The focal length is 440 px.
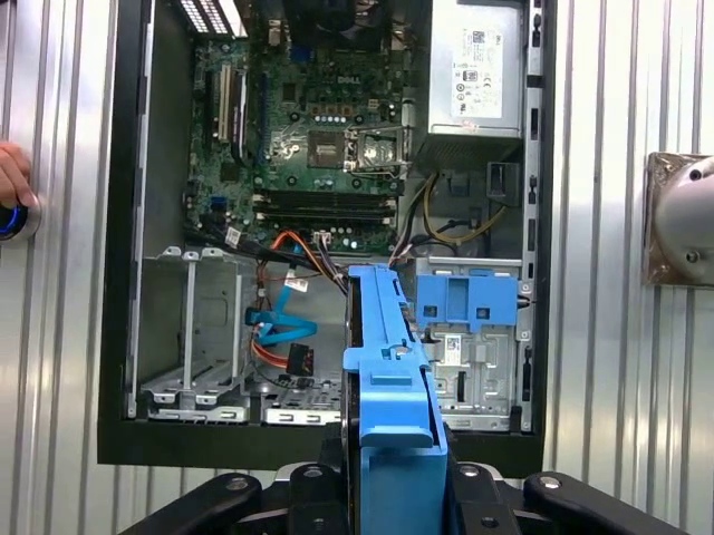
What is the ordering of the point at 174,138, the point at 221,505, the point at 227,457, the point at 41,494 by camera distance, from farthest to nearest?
the point at 41,494, the point at 174,138, the point at 227,457, the point at 221,505

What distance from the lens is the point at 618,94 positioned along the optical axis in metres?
0.537

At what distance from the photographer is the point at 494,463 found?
1.153ft

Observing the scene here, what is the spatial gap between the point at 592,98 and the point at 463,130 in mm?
277

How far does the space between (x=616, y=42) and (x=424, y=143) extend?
340 millimetres

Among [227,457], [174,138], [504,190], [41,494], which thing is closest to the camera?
[227,457]

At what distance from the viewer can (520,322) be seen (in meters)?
0.358

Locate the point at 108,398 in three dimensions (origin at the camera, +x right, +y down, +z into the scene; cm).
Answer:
(-19.5, 10.0, 34.8)

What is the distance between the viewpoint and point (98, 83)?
0.531 m

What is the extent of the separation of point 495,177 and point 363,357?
0.956ft

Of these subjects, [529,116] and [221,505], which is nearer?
[221,505]

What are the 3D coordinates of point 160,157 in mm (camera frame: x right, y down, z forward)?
(-176, -104, 399)

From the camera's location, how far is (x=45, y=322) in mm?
523

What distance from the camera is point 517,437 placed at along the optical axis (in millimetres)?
352

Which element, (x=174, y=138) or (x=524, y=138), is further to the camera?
(x=174, y=138)

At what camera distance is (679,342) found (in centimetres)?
53.0

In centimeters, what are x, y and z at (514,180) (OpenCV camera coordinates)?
(13.4, -7.8, 37.0)

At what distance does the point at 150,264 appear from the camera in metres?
0.376

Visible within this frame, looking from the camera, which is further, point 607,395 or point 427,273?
point 607,395

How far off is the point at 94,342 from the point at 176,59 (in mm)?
336

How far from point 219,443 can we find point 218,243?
0.195 meters

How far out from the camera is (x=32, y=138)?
52.8 centimetres
